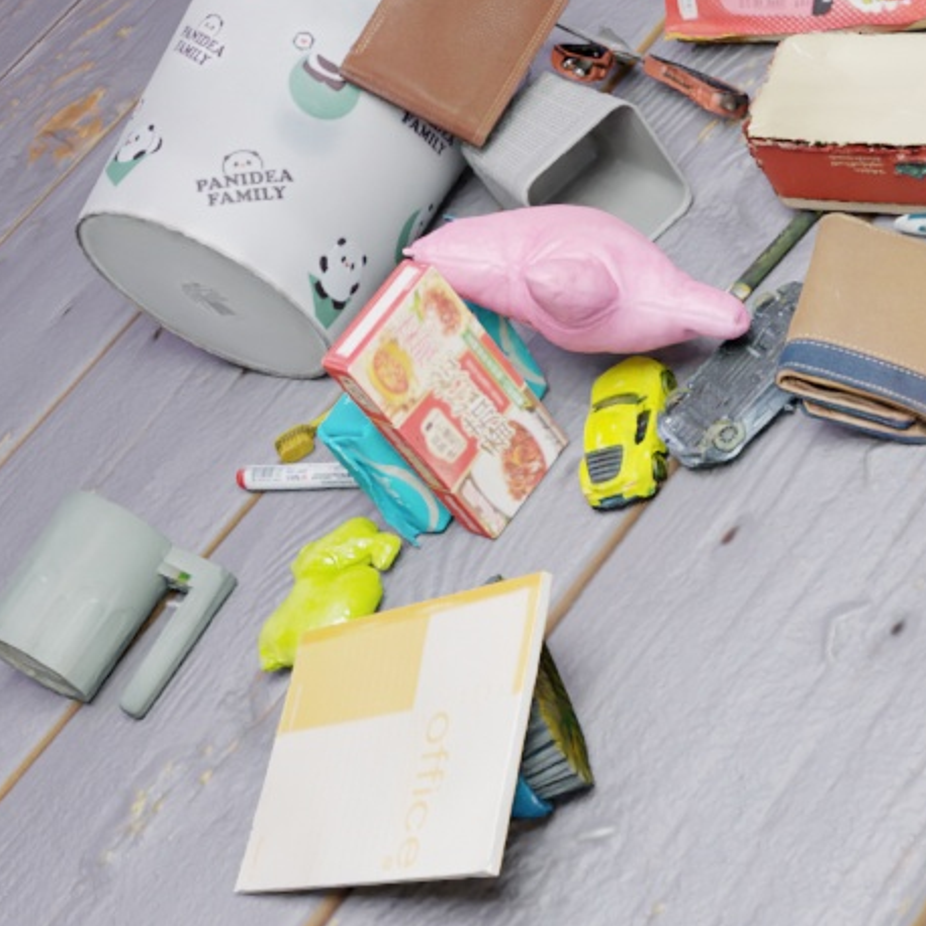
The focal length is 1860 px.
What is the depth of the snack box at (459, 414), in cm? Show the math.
Edges: (368, 302), (535, 490)
Actual span ~ 13.6 cm
Span in pixels = sqrt((535 - 368)**2 + (490 - 302)**2) = 251 px
Distance = focal length * actual span / span in pixels = 1860 * 13.6 / 251 = 100.8 cm
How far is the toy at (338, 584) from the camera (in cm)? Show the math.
Edges: (258, 635), (402, 541)
Actual span ~ 9.7 cm
Span in pixels = sqrt((402 - 258)**2 + (635 - 541)**2) = 172 px
Distance = focal length * actual span / span in pixels = 1860 * 9.7 / 172 = 104.9 cm
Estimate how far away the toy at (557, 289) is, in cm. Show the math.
Edges: (407, 254), (750, 320)
Actual span ~ 19.2 cm
Span in pixels = sqrt((750 - 407)**2 + (320 - 254)**2) = 349 px
Distance = focal length * actual span / span in pixels = 1860 * 19.2 / 349 = 102.3 cm
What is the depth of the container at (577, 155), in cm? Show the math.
Edges: (462, 152), (691, 197)
Actual span ~ 14.5 cm
Span in pixels = sqrt((691 - 462)**2 + (197 - 152)**2) = 233 px
Distance = focal length * actual span / span in pixels = 1860 * 14.5 / 233 = 115.8 cm
